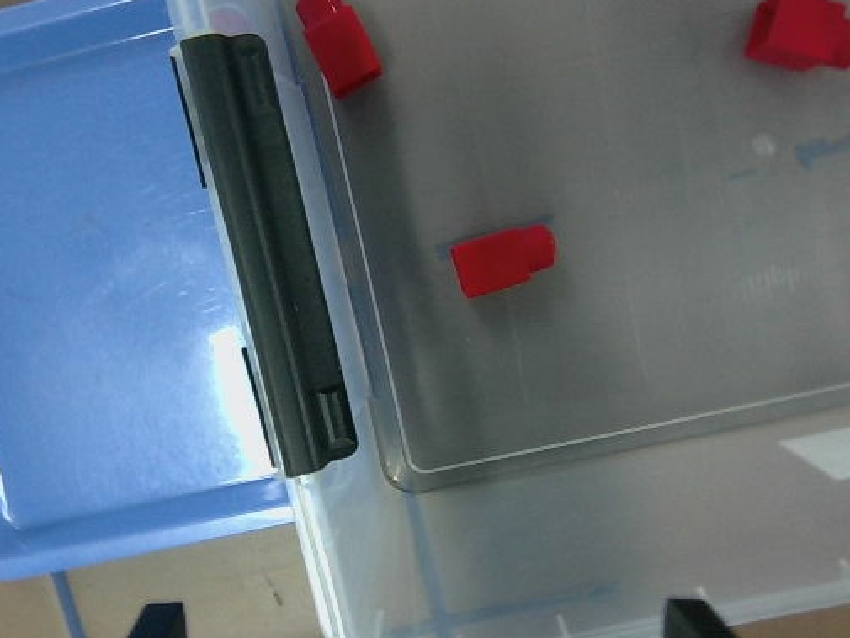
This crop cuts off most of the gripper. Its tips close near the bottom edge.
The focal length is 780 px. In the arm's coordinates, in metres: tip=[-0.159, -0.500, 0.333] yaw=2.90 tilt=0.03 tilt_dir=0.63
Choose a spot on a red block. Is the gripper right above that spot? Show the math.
Red block: pixel (497, 261)
Going straight down, the gripper lands at: (400, 351)
Error right in the image: about 0.054 m
Error up in the image: about 0.057 m
Image right, in the arm's axes = (cos(yaw), sin(yaw)) = (cos(2.90), sin(2.90)) = (-0.971, 0.239)
Image up, in the arm's axes = (-sin(yaw), cos(yaw)) = (-0.239, -0.971)
Move = error right * image right + error up * image up = 0.054 * (-0.971, 0.239) + 0.057 * (-0.239, -0.971) = (-0.066, -0.042) m
Goal = tip + move = (-0.159, -0.500) + (-0.066, -0.042) = (-0.225, -0.542) m
Distance to move = sqrt((-0.066)^2 + (-0.042)^2) = 0.078 m
Lined up (within 0.02 m)? 0.078 >= 0.02, so no
